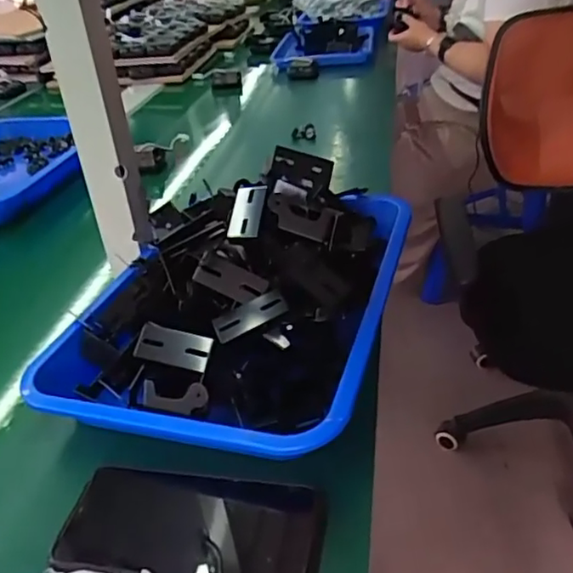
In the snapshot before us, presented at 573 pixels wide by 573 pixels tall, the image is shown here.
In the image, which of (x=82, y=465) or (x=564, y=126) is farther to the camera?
(x=564, y=126)

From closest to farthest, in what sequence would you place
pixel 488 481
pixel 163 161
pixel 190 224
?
1. pixel 190 224
2. pixel 163 161
3. pixel 488 481

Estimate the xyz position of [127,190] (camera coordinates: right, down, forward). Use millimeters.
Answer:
(-157, -95, 573)

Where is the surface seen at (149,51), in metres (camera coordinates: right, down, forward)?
(-0.330, -0.566, 1.386)

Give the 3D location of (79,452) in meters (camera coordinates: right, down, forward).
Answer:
(-0.161, 0.129, 0.460)

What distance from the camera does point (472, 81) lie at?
4.500 feet

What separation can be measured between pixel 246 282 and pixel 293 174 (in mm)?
147

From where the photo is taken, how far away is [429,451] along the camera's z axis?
4.424 feet

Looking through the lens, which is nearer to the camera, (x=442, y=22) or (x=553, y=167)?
(x=553, y=167)

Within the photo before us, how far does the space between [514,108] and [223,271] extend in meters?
1.01

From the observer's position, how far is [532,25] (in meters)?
1.12

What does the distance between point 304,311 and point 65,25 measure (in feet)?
1.02

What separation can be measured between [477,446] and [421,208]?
2.120 ft

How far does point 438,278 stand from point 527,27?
776 millimetres

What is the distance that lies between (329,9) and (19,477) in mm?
1645

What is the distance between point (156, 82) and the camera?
1385 mm

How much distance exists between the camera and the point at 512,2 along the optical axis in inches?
49.29

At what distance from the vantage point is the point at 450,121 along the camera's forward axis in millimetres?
1476

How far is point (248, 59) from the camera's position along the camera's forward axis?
5.096ft

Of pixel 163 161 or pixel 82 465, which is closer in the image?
pixel 82 465

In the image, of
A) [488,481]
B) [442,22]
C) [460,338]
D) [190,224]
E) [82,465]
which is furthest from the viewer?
[460,338]

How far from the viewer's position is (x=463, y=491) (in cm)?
128.8

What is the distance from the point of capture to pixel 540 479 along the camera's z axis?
127.3 centimetres
